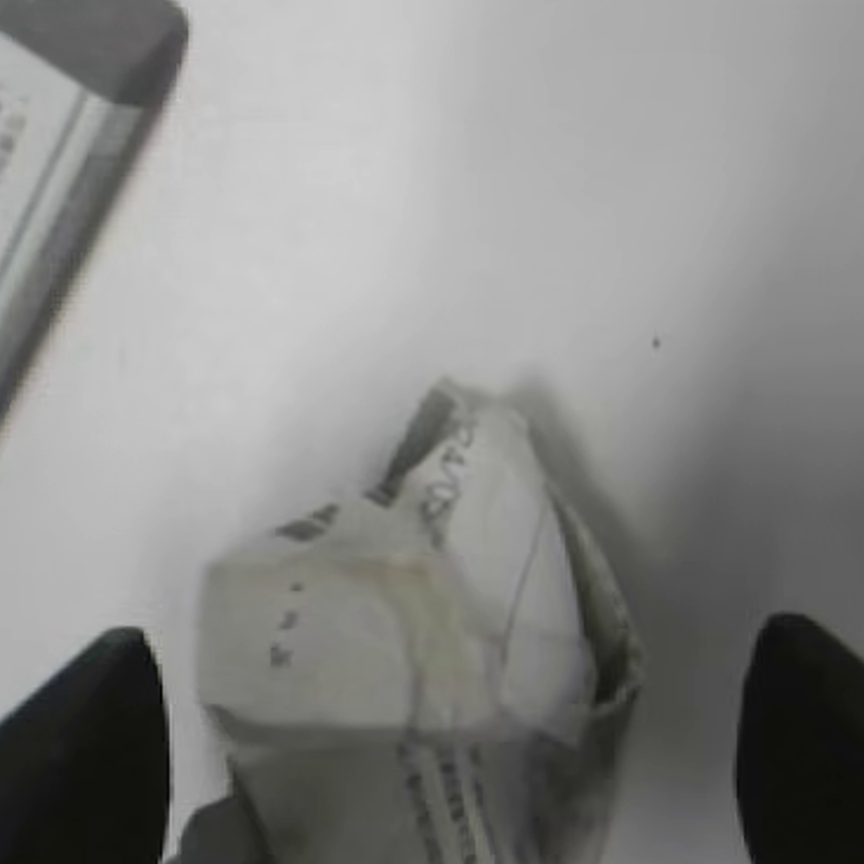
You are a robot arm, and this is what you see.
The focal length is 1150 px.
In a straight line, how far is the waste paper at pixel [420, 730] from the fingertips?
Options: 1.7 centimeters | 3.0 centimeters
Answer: 1.7 centimeters
